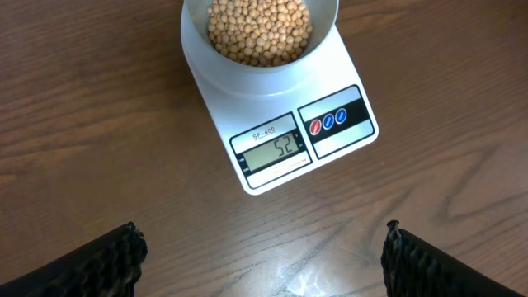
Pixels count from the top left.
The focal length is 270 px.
In the gripper's forward direction, the gap from the tips to the scale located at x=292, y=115 measures 181 mm.
Relative to the end effector, the scale falls on the right.
The forward distance from the fingertips along the approach axis to the display is 166 mm.
The left/right displacement of the display relative to the tool tip is 13 mm to the right.
